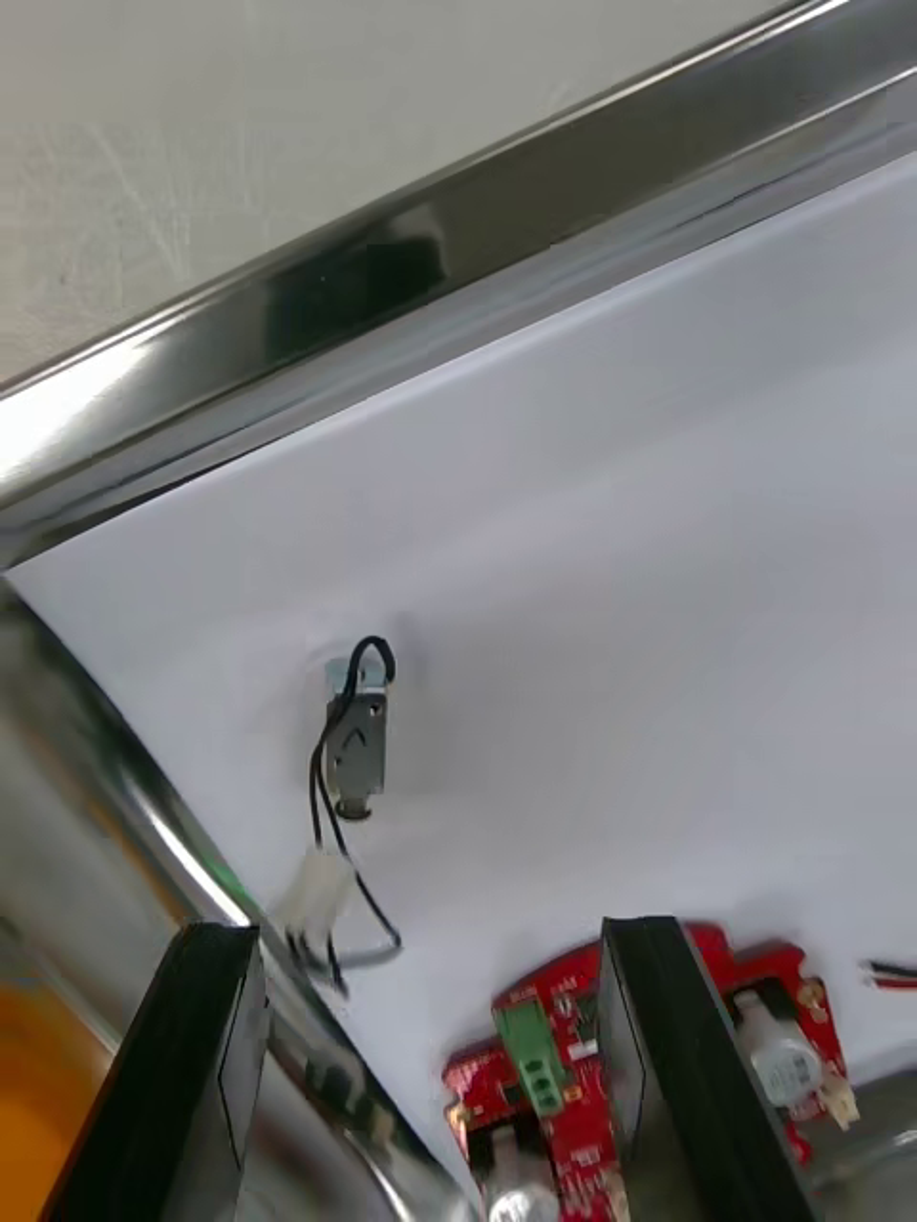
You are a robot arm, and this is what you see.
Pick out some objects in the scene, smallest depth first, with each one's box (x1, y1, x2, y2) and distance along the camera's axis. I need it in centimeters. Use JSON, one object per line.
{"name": "small motor with wires", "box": [275, 636, 401, 997], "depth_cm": 13.3}
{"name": "red circuit board", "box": [443, 924, 846, 1222], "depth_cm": 16.9}

